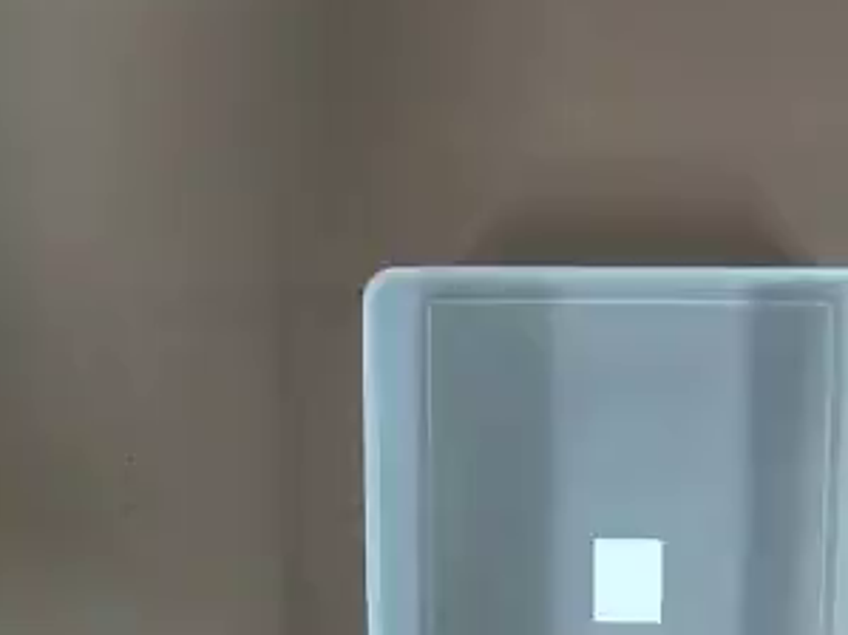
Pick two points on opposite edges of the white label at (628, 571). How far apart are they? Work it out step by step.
True size ≈ 4.4 cm
Edge pixels: (628, 540), (628, 622)
Apparent size = 622 - 540 = 82 px
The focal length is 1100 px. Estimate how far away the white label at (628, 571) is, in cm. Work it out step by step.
Depth = focal length · true size / apparent size = 1100 · 4.4 / 82 = 59.0 cm
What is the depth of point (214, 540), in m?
0.59
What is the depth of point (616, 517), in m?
0.58
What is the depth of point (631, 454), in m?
0.58
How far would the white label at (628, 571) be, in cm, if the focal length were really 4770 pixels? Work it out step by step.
Depth = focal length · true size / apparent size = 4770 · 4.4 / 82 = 256.0 cm
